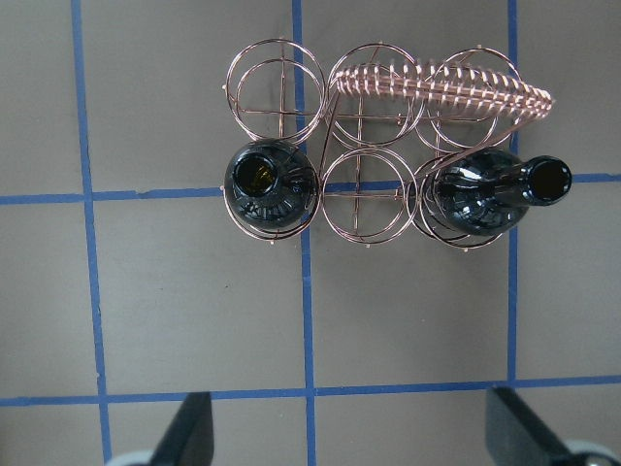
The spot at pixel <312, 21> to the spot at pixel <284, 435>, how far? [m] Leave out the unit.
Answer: 0.476
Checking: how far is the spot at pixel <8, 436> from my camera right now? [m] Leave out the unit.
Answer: 0.533
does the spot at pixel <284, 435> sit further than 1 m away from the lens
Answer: no
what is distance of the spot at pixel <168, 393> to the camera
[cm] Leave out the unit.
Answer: 52.9
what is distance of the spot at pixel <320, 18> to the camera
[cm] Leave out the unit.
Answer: 49.1
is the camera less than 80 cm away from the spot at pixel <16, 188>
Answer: yes
